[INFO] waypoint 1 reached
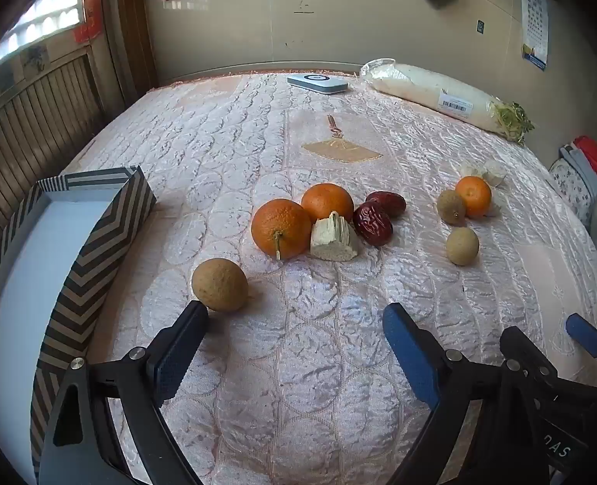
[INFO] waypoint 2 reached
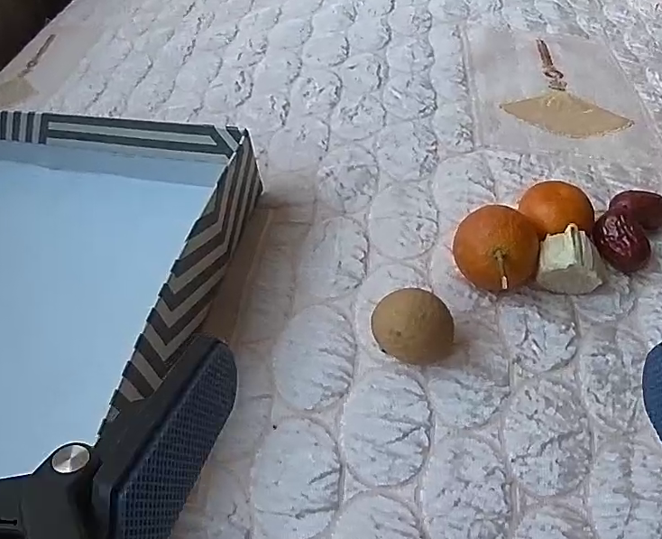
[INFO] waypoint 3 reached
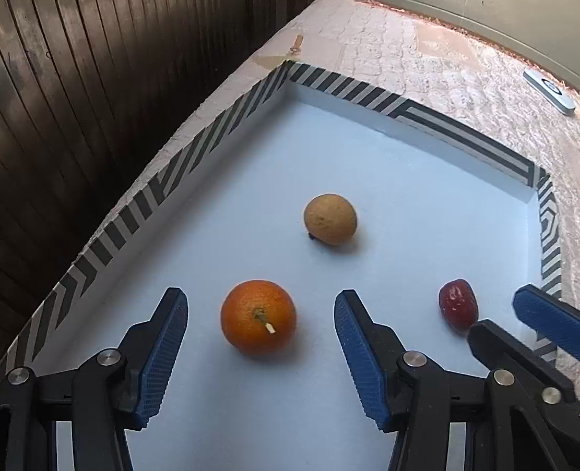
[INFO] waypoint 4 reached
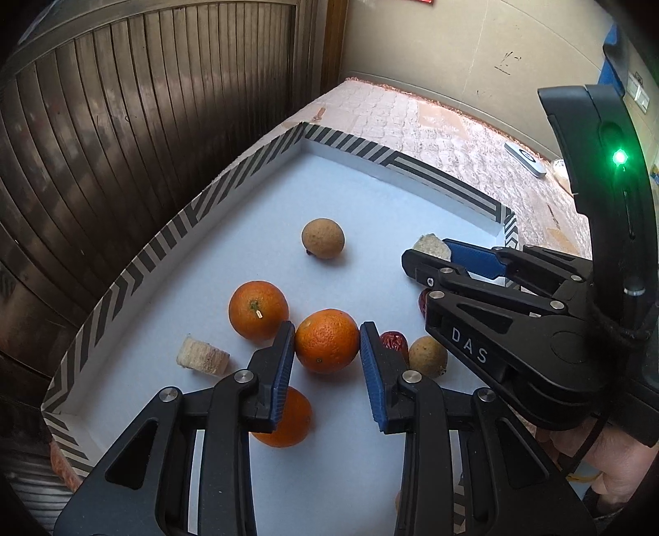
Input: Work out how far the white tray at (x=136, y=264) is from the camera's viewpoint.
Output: about 12.3cm
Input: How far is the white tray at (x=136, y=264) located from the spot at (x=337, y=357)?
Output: about 12.8cm
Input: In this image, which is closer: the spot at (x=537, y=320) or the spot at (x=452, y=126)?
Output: the spot at (x=537, y=320)
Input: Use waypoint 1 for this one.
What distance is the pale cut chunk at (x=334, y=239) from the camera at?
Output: about 11.5cm
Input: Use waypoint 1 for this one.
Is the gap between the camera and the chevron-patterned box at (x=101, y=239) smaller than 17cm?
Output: yes
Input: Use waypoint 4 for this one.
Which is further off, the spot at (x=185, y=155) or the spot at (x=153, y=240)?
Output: the spot at (x=185, y=155)
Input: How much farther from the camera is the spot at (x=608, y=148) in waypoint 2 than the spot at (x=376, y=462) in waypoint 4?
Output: 15.1cm
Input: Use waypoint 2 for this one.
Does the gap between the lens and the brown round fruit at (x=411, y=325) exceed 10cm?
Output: yes
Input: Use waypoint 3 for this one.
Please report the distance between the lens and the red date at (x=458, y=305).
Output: about 14.6cm
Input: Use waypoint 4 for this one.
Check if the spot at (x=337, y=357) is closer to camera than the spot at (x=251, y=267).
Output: yes
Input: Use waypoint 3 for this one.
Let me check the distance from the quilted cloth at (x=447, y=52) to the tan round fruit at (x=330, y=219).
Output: about 37.6cm
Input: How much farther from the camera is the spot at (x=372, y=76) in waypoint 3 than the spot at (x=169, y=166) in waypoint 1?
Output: 9.3cm
